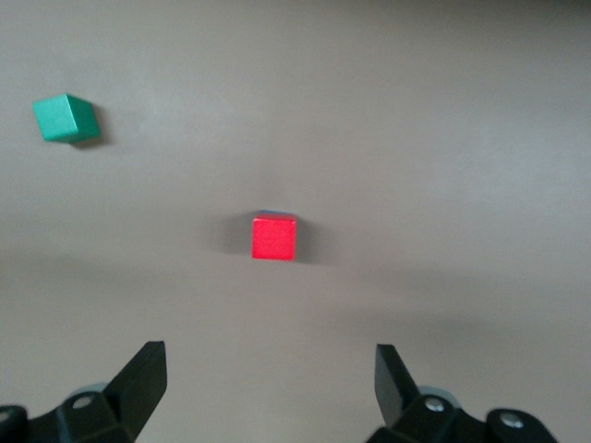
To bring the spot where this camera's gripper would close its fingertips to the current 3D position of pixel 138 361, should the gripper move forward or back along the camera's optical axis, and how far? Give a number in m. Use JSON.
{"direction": "back", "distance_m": 0.036}

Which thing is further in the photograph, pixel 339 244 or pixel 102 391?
pixel 339 244

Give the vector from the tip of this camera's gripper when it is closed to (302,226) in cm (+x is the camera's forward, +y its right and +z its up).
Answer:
(35.0, 1.7, 5.5)

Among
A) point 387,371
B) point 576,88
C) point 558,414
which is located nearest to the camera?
point 387,371

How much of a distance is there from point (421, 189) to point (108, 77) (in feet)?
1.518

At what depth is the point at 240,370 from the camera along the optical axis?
1.791 feet

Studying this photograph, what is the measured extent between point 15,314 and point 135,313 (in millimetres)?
184

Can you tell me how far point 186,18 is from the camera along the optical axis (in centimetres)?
47.8

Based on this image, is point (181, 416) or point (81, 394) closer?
point (81, 394)

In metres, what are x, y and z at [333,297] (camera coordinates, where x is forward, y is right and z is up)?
(0.528, 0.053, -0.110)

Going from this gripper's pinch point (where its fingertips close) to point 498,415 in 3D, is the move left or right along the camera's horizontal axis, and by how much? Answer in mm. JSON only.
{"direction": "right", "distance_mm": 67}

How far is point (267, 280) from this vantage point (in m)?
0.525

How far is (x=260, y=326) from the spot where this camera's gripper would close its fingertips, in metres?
0.386

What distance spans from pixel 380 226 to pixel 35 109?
480 millimetres

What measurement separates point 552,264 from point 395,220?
242 mm

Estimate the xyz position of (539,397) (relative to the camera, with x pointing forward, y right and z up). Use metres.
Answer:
(0.546, 0.373, -0.269)

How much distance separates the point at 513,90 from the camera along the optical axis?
486 mm

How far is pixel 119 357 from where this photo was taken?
21.46 inches

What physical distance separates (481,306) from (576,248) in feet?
0.522

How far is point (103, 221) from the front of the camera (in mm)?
517

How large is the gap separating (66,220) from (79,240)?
3.5cm

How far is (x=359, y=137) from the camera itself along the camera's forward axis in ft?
1.626

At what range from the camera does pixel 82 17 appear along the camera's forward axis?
47.9 cm

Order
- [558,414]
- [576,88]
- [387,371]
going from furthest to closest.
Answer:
[558,414] → [576,88] → [387,371]

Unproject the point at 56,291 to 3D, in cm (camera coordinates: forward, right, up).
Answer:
(53.2, -36.2, -10.2)

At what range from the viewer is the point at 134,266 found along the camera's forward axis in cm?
52.5

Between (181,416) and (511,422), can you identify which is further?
(181,416)
